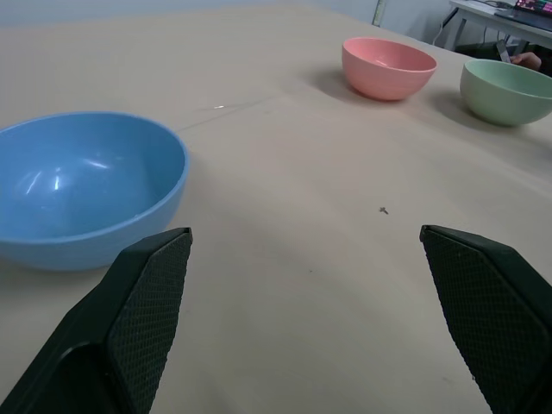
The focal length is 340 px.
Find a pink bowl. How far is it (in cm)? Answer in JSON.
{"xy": [390, 77], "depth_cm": 40.6}
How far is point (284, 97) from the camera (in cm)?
42.3
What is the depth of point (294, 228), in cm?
25.0
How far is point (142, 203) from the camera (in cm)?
23.6
